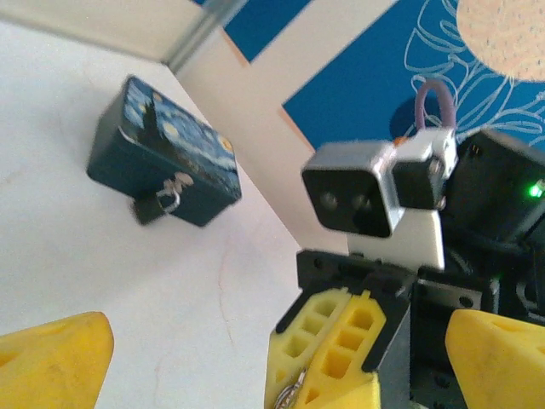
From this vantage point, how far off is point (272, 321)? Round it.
Maybe 46 cm.

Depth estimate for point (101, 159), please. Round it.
I'd say 36 cm.

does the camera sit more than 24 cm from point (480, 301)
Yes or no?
No.

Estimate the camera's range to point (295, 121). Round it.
The camera is 69 cm from point (295, 121).

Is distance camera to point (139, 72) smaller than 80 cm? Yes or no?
Yes.

